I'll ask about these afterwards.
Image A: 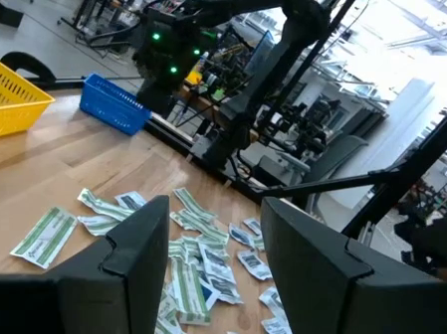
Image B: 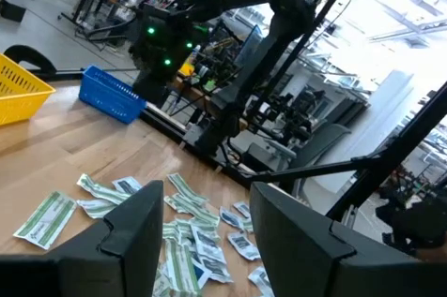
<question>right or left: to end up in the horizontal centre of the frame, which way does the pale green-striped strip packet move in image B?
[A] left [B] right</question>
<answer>B</answer>
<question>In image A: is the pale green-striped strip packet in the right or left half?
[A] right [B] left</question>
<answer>B</answer>
